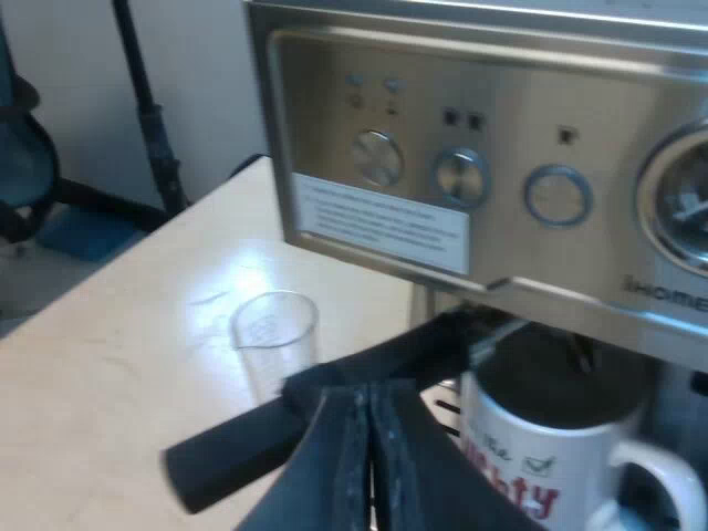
camera depth of the pale table at x=133, y=365 (cm)	54.4
pixel x=132, y=253 depth from viewpoint (cm)	66.7
pixel x=121, y=228 distance from viewpoint (cm)	207.1
pixel x=29, y=335 camera depth (cm)	58.2
Euclidean distance pixel x=465, y=96 to the pale table at x=133, y=365 (cm)	42.9
pixel x=362, y=217/pixel x=590, y=269 farther from lens	pixel x=362, y=217
